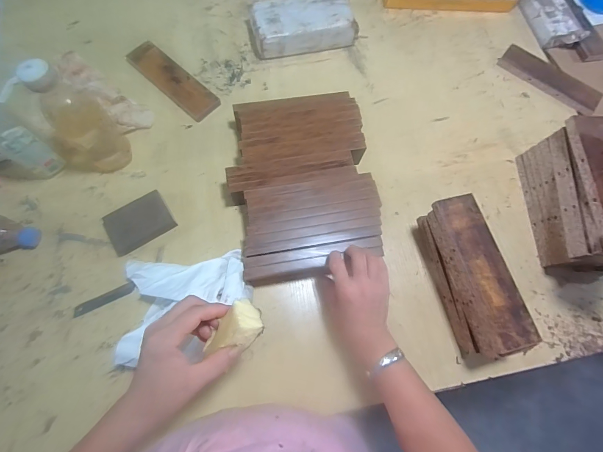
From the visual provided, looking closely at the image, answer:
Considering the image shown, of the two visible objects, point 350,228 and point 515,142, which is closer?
point 350,228

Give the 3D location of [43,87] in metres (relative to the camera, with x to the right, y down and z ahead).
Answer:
(-0.336, -0.180, 0.390)

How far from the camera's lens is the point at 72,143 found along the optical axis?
1.583 ft

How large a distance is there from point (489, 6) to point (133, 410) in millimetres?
990

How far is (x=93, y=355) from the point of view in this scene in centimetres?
47.8

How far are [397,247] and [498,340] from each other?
198 mm

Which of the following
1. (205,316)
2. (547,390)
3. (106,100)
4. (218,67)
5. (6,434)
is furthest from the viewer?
(547,390)

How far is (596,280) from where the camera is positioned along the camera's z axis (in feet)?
1.828

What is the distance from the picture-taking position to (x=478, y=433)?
119.3 cm

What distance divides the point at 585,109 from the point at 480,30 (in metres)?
0.276

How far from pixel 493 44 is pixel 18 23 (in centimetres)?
103.4

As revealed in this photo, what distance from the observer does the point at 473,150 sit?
62.4 centimetres

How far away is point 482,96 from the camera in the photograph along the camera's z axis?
66.5 cm

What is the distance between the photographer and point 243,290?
0.471 m

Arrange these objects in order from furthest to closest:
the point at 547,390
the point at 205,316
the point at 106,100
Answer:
the point at 547,390
the point at 106,100
the point at 205,316

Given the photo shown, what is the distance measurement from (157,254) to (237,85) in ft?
1.225

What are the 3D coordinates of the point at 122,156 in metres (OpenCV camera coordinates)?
(-0.321, -0.125, 0.546)

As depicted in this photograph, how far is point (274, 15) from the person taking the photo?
2.005 ft

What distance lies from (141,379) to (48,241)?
1.222ft

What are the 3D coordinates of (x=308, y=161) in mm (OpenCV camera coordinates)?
(10, -107, 518)

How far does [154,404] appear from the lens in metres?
0.296

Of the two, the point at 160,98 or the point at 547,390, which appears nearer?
the point at 160,98

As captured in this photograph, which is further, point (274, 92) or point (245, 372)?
point (274, 92)
